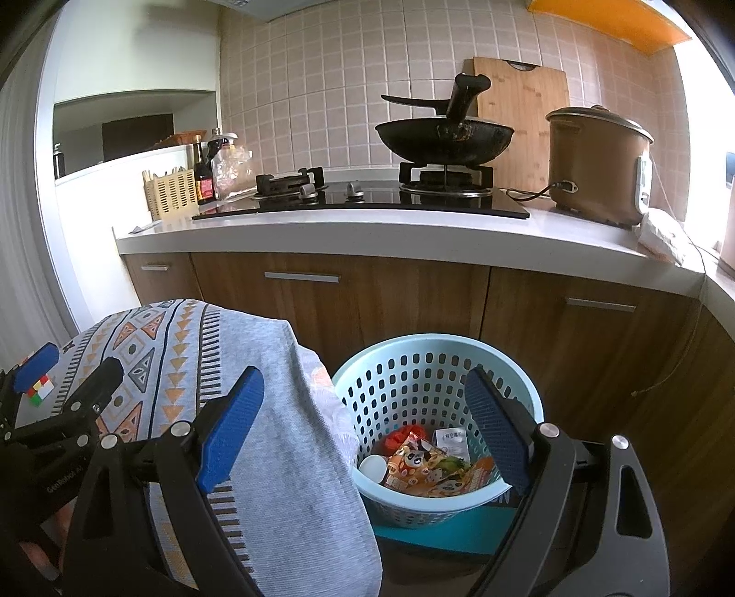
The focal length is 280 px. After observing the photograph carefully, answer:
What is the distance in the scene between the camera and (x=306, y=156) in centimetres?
92.6

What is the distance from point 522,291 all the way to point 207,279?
23.82 inches

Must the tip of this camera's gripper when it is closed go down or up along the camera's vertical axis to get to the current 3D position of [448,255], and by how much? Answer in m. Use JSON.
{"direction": "up", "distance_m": 0.094}

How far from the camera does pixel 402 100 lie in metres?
0.520

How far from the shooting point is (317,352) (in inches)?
21.54

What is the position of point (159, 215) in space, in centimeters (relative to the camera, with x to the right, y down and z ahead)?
(-66.1, -26.7, 70.1)

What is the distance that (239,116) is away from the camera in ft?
2.954

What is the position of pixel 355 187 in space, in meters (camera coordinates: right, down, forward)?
(-0.019, -0.205, 0.495)

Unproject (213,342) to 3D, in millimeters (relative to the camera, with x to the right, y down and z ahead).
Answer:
(-198, 57, 327)

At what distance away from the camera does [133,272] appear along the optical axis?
2.152 ft

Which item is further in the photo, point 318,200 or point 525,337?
point 318,200

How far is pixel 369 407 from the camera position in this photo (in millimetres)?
418

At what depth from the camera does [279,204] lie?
1.724 ft

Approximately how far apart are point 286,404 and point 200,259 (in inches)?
17.02

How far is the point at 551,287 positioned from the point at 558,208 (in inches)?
10.13

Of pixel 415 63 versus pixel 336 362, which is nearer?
pixel 336 362

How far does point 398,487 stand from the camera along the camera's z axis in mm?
337

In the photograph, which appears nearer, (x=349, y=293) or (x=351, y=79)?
(x=349, y=293)

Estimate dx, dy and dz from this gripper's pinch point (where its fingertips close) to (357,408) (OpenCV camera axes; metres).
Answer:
(-0.013, 0.124, 0.263)

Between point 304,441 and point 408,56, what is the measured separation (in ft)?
3.343

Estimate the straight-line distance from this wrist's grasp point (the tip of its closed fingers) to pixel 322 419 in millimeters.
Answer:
129

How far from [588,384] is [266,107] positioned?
1.293m

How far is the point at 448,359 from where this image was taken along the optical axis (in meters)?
0.418

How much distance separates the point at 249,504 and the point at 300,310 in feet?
1.233

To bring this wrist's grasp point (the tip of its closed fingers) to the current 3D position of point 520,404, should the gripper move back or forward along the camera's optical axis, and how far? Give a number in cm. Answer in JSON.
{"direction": "back", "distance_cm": 4.9}

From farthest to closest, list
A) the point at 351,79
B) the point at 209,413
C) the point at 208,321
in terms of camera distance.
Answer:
1. the point at 351,79
2. the point at 208,321
3. the point at 209,413

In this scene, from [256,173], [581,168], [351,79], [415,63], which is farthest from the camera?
[256,173]
